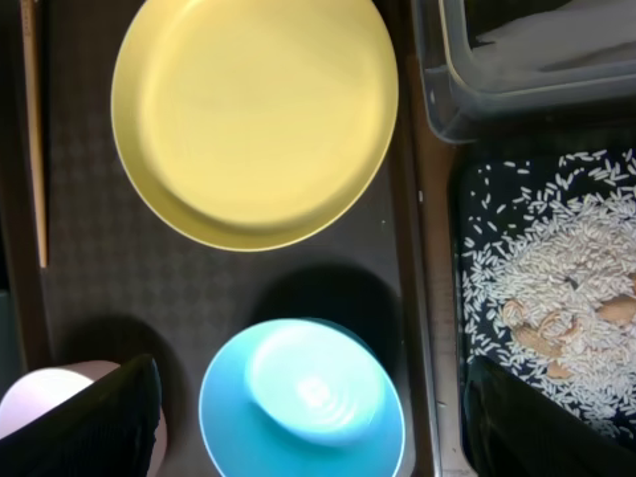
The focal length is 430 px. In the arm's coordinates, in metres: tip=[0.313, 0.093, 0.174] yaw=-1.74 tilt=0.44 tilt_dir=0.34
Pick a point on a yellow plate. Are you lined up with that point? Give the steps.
Yellow plate: at (253, 90)
Where the gripper would land: (373, 279)
Gap right in the picture ≈ -0.078 m
Gap up in the picture ≈ 0.121 m
Picture right, in the arm's axes = (cos(yaw), sin(yaw)) = (cos(-1.74), sin(-1.74)) = (-0.168, -0.986)
Picture up, in the arm's axes = (-sin(yaw), cos(yaw)) = (0.986, -0.168)
Move = gap right × picture right + gap up × picture up = -0.078 × (-0.168, -0.986) + 0.121 × (0.986, -0.168) = (0.132, 0.057) m
New position = tip + move = (0.313, 0.093) + (0.132, 0.057) = (0.445, 0.150) m
Distance to move = √(0.132² + 0.057²) = 0.144 m
Lined up (within 0.02 m)? 0.144 ≥ 0.02, so no
